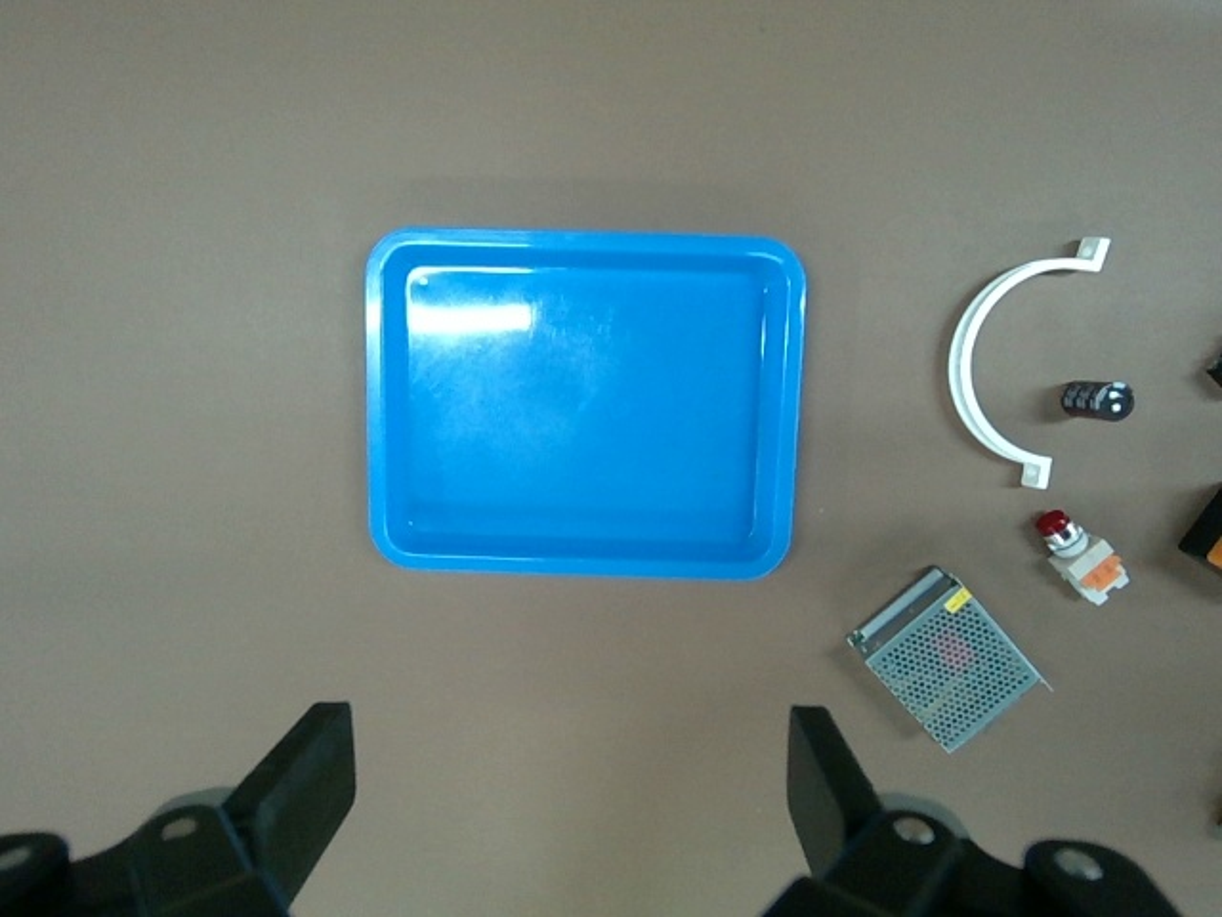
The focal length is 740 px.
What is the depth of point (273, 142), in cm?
57.0
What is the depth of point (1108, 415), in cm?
55.8
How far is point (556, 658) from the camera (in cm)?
62.7
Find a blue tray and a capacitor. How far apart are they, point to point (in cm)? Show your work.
Blue tray: at (583, 392), depth ~ 59.7 cm
Capacitor: at (1083, 400), depth ~ 57.0 cm
Offset across the image ~ 39.0 cm
Depth offset = 59.7 - 57.0 = 2.7 cm
Straight-line distance = sqrt(offset across the image**2 + depth offset**2) = sqrt(39.0**2 + 2.7**2) = 39.1 cm
